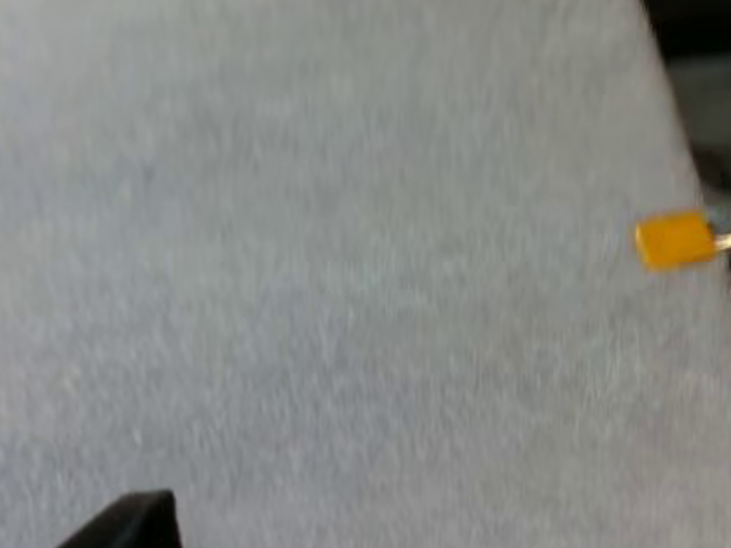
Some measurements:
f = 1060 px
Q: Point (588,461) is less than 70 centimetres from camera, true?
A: yep
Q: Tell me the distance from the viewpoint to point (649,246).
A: Close to 51.3 centimetres.
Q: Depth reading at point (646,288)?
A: 50.2 centimetres.
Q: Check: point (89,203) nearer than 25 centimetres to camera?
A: nope
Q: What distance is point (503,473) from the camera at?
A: 46.2 centimetres or so.
